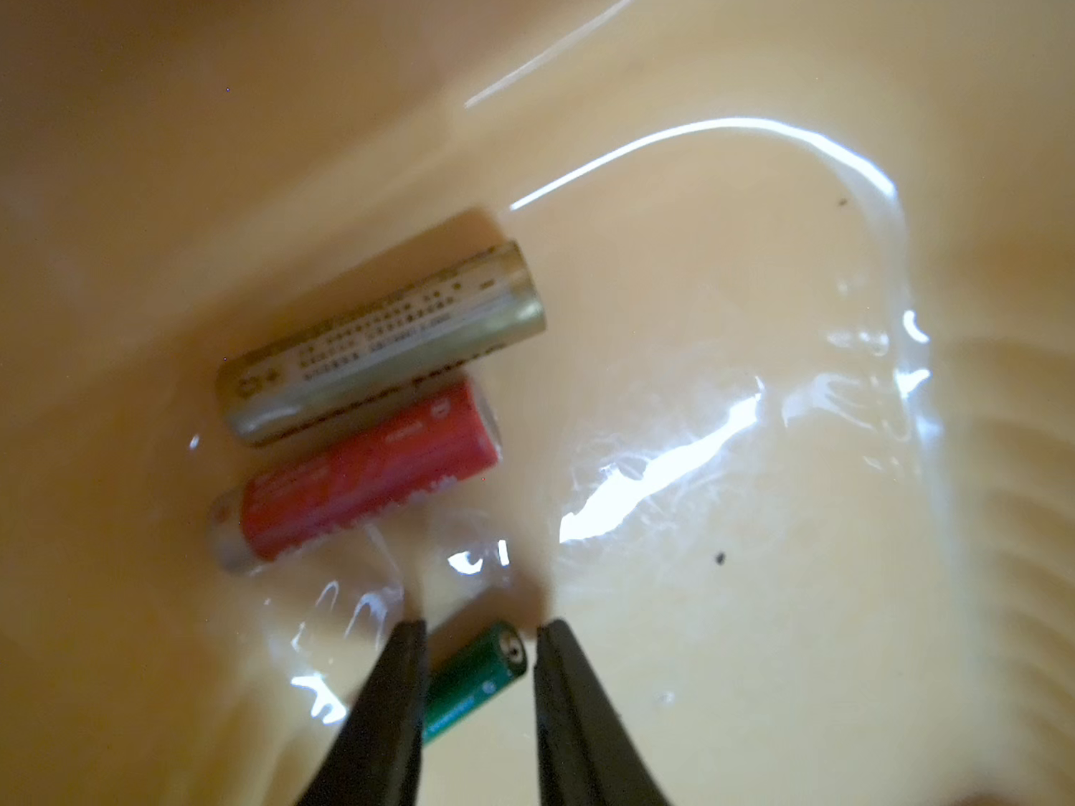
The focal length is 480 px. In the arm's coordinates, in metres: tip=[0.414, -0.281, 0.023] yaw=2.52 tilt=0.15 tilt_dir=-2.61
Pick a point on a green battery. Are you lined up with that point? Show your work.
Green battery: pixel (488, 664)
Going straight down, the gripper lands at: (486, 641)
Offset right in the picture ≈ 0.000 m
Offset up in the picture ≈ -0.002 m
Picture right, in the arm's axes = (cos(yaw), sin(yaw)) = (cos(2.52), sin(2.52)) = (-0.813, 0.582)
Picture up, in the arm's axes = (-sin(yaw), cos(yaw)) = (-0.582, -0.813)
Move = offset right · picture right + offset up · picture up = 0.000 · (-0.813, 0.582) + (-0.002) · (-0.582, -0.813) = (0.001, 0.002) m
Target = tip + move = (0.414, -0.281) + (0.001, 0.002) = (0.415, -0.279) m
Length of the move = √(0.001² + 0.002²) = 0.002 m
Lined up (within 0.02 m)? 0.002 < 0.02, so yes
